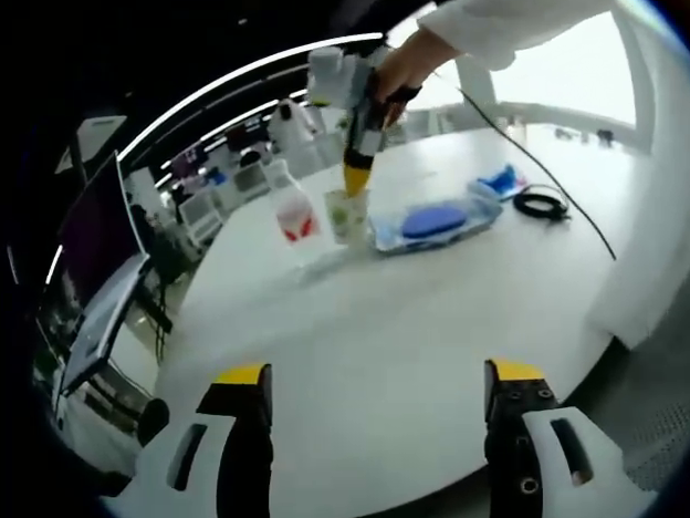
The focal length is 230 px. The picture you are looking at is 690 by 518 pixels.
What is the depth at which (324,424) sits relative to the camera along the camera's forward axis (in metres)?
0.172

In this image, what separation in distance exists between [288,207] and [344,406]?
0.834ft

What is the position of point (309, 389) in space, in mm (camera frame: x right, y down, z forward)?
(-39, 129, 209)

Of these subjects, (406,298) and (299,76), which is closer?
(406,298)

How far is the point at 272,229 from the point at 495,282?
1.803ft

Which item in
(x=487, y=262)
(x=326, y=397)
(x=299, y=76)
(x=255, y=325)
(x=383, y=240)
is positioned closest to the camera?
(x=326, y=397)

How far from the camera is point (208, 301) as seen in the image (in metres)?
0.427

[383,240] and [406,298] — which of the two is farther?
[383,240]

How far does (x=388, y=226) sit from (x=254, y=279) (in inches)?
10.54

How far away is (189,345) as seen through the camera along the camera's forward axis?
0.326 metres

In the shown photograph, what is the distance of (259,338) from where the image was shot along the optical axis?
0.961 feet

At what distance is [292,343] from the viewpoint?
0.267 meters

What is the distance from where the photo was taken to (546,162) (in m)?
0.475

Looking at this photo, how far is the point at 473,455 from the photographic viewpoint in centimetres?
10.7

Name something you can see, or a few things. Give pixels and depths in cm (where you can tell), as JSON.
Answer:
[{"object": "blue wipes packet", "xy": [435, 223], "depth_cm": 35.8}, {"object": "black cable", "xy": [541, 203]}]

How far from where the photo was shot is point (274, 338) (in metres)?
0.284

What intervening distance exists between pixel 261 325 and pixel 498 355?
29.6cm

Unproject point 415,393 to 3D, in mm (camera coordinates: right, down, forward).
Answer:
(57, 115, 171)
